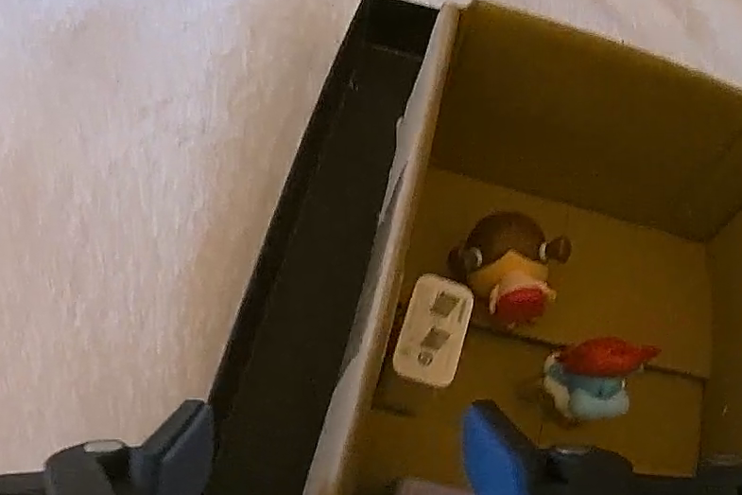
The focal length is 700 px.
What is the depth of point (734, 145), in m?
0.242
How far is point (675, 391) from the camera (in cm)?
26.6
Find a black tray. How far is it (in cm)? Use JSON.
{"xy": [273, 261], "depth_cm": 27.3}
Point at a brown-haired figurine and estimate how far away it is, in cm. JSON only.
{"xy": [505, 266], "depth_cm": 25.4}
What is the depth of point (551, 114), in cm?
25.9
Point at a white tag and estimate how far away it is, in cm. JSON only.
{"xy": [434, 327], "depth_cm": 22.3}
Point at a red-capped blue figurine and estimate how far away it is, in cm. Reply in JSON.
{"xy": [595, 375], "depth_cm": 22.3}
